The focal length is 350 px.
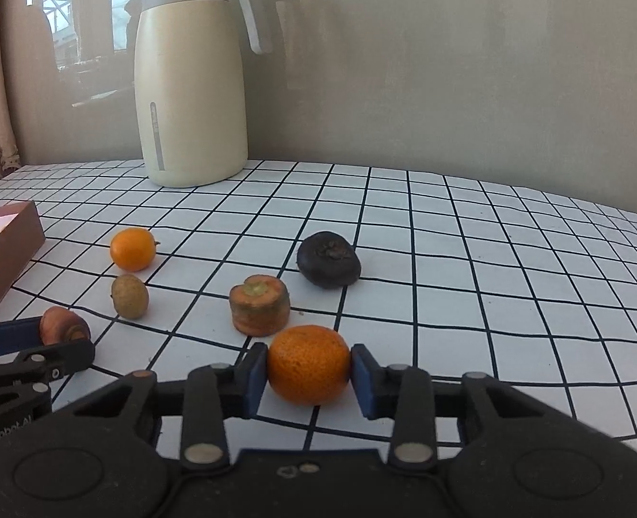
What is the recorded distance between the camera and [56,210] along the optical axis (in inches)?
14.08

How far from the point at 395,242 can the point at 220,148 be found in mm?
227

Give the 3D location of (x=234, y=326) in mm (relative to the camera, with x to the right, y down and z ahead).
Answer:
(-50, 41, 209)

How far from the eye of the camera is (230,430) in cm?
14.9

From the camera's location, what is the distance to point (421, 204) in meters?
0.36

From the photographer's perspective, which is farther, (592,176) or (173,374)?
(592,176)

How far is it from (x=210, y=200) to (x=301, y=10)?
0.28 meters

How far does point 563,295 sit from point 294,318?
0.21 metres

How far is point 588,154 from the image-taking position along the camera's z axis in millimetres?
386

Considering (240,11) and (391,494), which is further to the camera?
(240,11)

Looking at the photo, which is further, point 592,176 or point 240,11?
point 592,176

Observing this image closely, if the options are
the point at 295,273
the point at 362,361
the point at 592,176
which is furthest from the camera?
the point at 592,176

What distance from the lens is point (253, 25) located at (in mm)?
304

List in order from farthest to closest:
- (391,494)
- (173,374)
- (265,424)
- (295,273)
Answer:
(295,273) > (173,374) > (265,424) > (391,494)

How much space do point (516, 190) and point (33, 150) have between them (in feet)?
3.01

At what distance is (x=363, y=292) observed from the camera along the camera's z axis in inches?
9.39

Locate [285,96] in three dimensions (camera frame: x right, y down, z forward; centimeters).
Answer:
(-4.4, -21.9, 44.7)

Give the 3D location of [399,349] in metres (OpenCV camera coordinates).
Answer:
(0.046, 0.051, 0.195)

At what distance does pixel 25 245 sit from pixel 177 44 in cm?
25.6

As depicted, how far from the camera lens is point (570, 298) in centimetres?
22.9

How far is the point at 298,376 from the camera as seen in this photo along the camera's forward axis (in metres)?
0.13

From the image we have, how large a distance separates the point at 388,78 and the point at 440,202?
0.18 metres

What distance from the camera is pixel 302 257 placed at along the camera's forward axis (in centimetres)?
23.6
